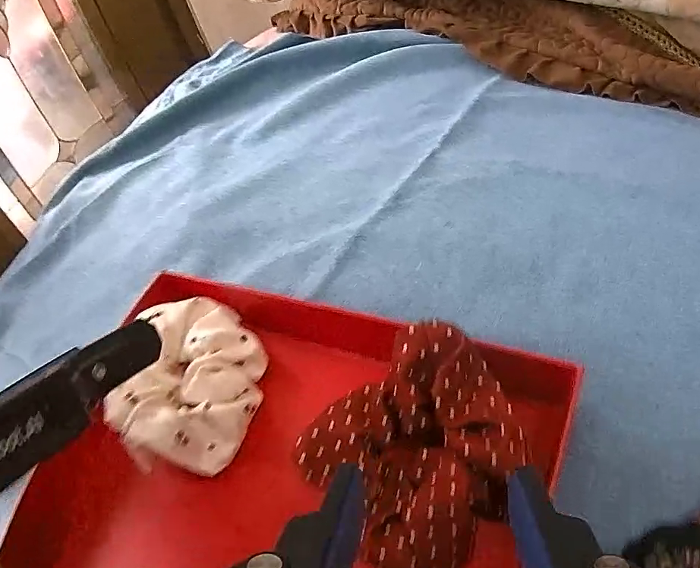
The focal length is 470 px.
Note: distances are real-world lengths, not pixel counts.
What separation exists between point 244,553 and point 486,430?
119mm

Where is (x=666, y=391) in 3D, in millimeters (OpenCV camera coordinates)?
(142, 45, 171)

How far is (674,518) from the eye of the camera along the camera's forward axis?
5.30 inches

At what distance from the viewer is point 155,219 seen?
38.9 centimetres

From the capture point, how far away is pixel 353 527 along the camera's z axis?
0.321 ft

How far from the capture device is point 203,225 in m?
0.35

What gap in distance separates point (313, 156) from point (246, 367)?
21.6 centimetres

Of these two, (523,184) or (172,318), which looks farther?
(523,184)

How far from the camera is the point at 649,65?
1.020ft

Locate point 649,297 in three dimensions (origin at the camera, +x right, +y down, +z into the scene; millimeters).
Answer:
(154, 3, 206)

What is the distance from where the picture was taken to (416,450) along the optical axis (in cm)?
16.6

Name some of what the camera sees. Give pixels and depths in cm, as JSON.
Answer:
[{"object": "red tray", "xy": [541, 431], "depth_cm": 17.3}]

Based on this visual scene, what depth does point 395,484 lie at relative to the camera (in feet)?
0.52

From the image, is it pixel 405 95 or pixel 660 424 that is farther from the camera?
pixel 405 95

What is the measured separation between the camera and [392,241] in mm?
283

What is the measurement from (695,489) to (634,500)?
0.03 metres

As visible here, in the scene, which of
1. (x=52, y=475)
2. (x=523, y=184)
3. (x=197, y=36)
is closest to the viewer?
(x=52, y=475)

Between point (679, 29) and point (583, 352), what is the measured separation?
0.31 metres
